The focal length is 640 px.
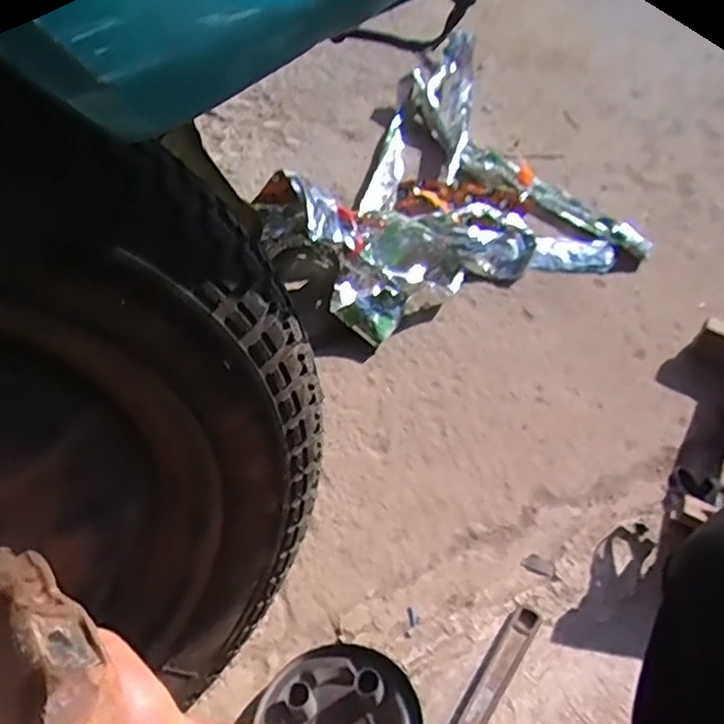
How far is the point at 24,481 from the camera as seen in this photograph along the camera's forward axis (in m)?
0.27

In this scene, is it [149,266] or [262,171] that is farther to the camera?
[262,171]

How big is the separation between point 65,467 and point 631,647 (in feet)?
2.17

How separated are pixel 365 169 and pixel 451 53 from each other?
0.39 m

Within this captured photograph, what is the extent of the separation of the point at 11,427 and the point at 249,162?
0.98m

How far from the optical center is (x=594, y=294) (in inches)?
40.45

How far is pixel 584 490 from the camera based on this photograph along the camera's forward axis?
83.8cm

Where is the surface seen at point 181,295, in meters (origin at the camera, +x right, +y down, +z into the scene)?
(-0.068, -0.025, 0.239)

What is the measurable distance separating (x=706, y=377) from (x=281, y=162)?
30.37 inches

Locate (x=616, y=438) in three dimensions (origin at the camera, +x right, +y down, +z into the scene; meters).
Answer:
(0.356, 0.107, 0.888)

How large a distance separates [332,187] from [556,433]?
0.56 metres

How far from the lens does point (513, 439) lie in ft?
2.85

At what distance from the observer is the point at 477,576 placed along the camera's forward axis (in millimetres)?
761

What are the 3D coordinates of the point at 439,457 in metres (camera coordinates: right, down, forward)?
(0.102, 0.127, 0.840)

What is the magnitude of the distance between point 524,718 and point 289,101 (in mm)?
1104

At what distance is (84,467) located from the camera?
0.29 m

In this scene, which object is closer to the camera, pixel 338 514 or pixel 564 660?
pixel 564 660

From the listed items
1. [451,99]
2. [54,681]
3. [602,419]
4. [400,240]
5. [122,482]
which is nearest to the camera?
[54,681]

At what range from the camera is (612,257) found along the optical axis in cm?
107.7

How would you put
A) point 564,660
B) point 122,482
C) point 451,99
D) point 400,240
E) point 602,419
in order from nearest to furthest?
point 122,482, point 564,660, point 602,419, point 400,240, point 451,99

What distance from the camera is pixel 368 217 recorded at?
39.52 inches

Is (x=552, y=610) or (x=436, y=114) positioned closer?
(x=552, y=610)

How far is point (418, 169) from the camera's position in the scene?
116.7 centimetres
